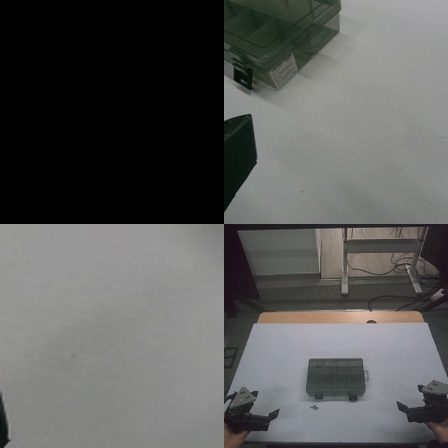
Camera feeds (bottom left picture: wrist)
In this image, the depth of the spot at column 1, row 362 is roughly 20.4 centimeters.
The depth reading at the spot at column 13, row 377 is 19.9 centimeters.
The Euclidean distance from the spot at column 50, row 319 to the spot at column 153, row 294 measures 4.9 centimeters.
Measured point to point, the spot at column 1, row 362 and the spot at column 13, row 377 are 0.9 centimeters apart.
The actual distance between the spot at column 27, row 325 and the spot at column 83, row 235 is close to 6.0 centimeters.
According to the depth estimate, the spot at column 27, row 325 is 21.4 centimeters from the camera.
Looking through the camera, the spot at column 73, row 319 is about 21.3 centimeters away.
